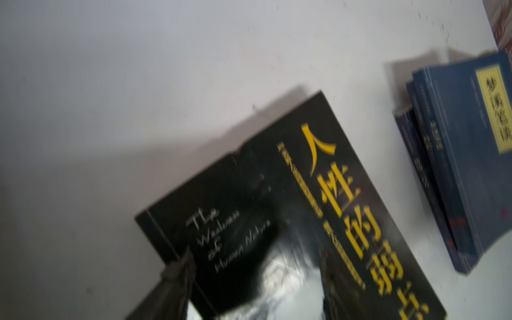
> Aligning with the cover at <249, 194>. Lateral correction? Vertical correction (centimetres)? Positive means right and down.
(-0.3, -1.9)
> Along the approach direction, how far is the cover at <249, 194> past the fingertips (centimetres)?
2.8
